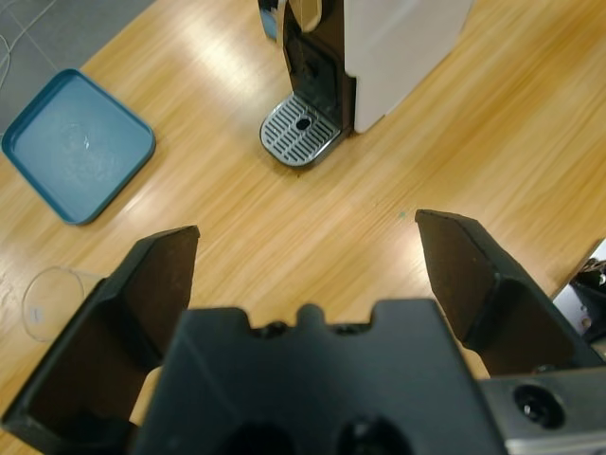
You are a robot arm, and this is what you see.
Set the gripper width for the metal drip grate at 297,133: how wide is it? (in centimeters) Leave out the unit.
8.4
